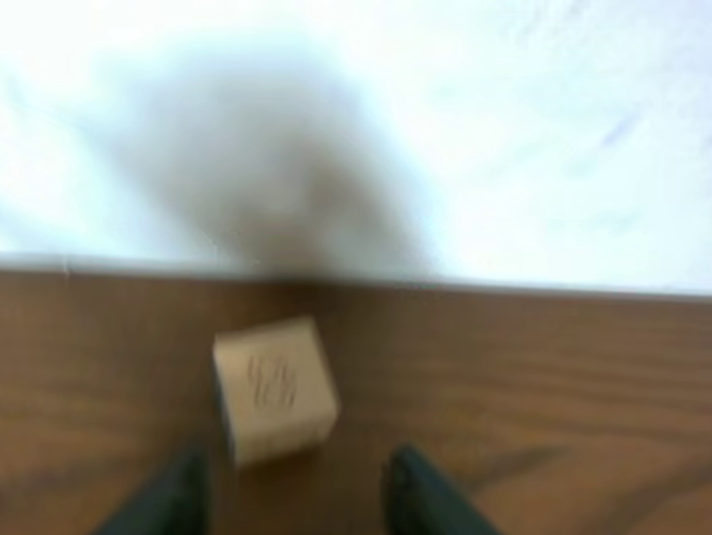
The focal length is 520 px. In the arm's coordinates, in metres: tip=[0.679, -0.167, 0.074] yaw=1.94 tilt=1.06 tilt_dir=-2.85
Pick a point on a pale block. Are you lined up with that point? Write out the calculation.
Pale block: at (278, 391)
Going straight down, the gripper lands at: (259, 532)
Gap right in the image ≈ 0.002 m
Gap up in the image ≈ 0.032 m
Image right, in the arm's axes = (cos(yaw), sin(yaw)) = (cos(1.94), sin(1.94)) = (-0.361, 0.933)
Image up, in the arm's axes = (-sin(yaw), cos(yaw)) = (-0.933, -0.361)
Move = gap right × image right + gap up × image up = 0.002 × (-0.361, 0.933) + 0.032 × (-0.933, -0.361) = (-0.031, -0.010) m
Goal = tip + move = (0.679, -0.167) + (-0.031, -0.010) = (0.648, -0.177) m
Distance to move = √((-0.031)² + (-0.010)²) = 0.033 m
Lined up (within 0.02 m)? 0.033 ≥ 0.02, so no
